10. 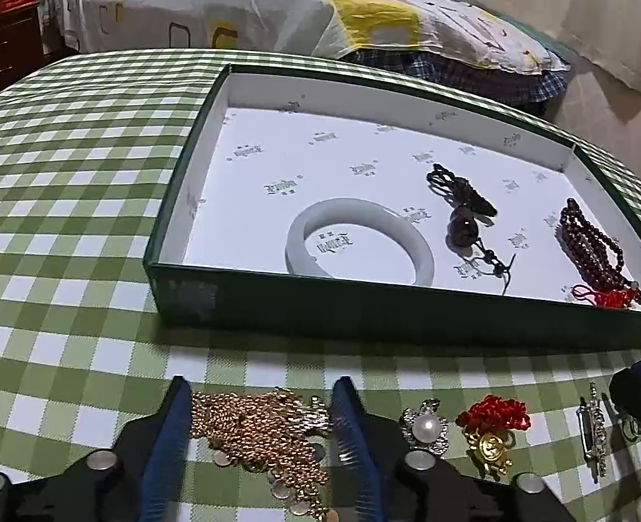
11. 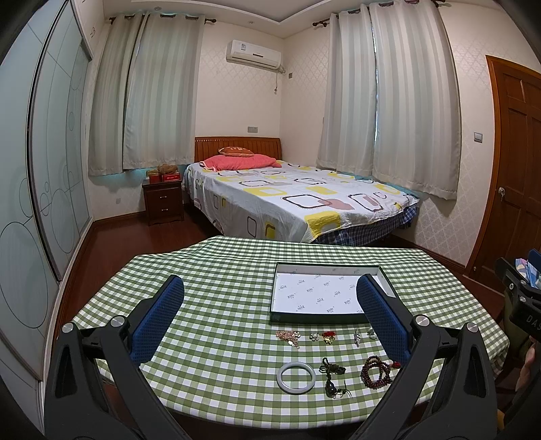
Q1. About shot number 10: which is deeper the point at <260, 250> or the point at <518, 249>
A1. the point at <518, 249>

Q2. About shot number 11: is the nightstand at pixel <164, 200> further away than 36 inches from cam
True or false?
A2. true

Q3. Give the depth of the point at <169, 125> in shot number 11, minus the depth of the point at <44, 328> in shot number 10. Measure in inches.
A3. 78.7 inches

